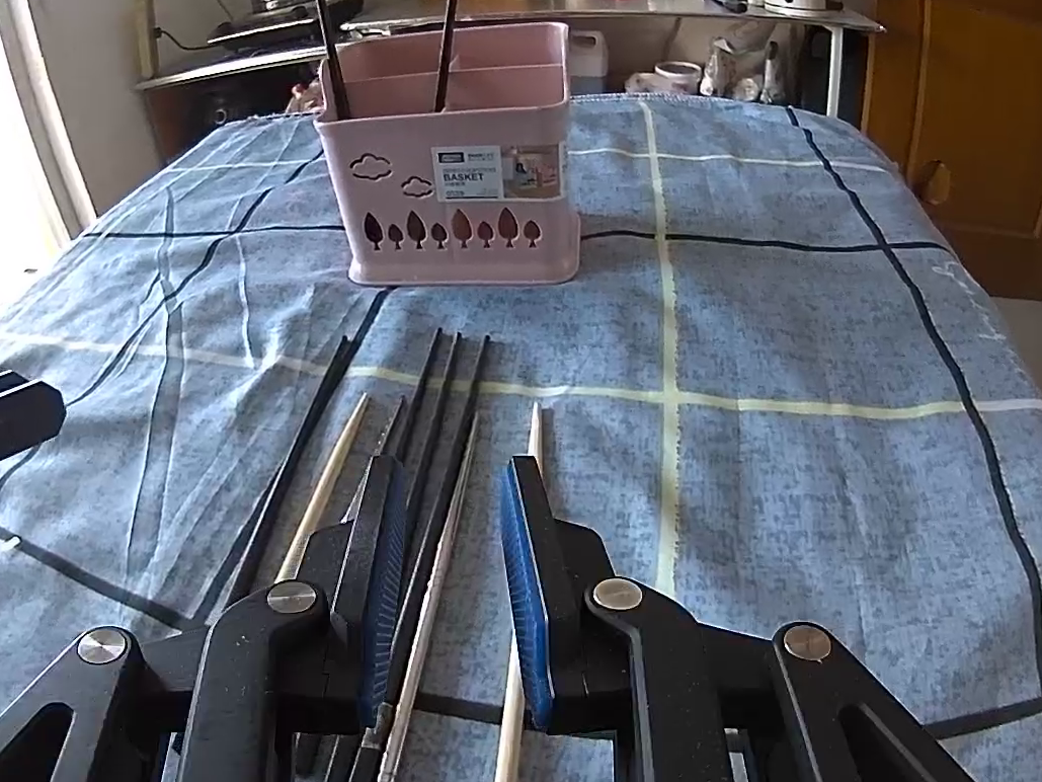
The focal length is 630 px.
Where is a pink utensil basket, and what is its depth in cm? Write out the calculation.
Location: (460, 196)
Endpoints: (328, 165), (564, 151)
Size in the image = √((564 - 328)² + (165 - 151)²) = 236 px
Physical size ≈ 13.8 cm
Depth = focal length × physical size / size in the image = 630 × 13.8 / 236 = 36.8 cm
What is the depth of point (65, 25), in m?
1.215
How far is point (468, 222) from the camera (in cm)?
36.9
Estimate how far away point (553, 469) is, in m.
0.255
